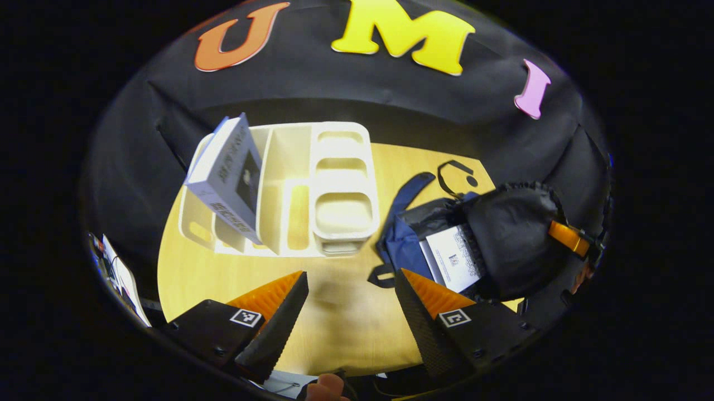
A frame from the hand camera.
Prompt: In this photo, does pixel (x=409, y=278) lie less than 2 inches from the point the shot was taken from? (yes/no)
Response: No.

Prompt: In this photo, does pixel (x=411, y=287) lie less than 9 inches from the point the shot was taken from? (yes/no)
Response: Yes.

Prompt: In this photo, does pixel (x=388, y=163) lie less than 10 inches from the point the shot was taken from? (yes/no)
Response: No.

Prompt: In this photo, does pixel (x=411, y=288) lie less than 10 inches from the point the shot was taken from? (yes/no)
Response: Yes.

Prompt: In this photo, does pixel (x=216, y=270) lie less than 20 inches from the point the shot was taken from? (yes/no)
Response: Yes.

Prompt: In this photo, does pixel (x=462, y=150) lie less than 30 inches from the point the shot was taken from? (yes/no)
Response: Yes.

